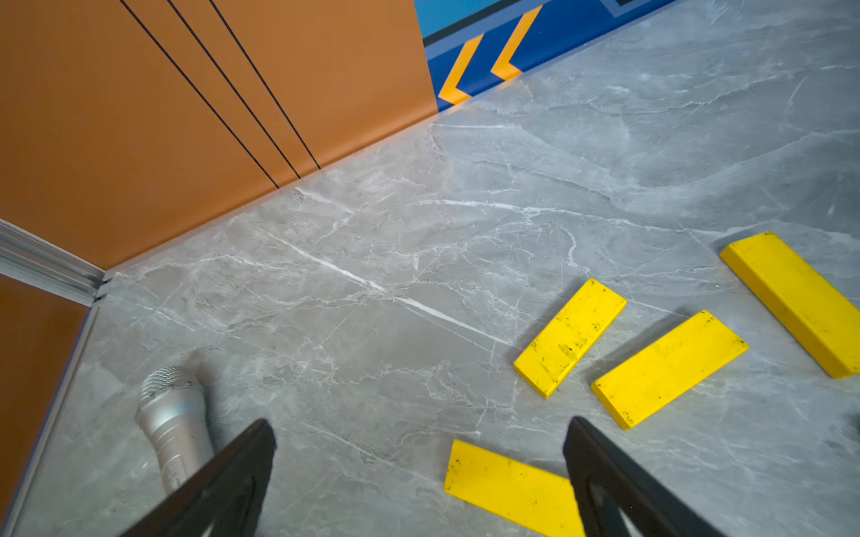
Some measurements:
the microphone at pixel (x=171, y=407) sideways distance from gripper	Left by 21.0 cm
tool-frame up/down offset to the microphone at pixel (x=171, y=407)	Down by 12.9 cm
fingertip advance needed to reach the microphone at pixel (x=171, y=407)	11.3 cm
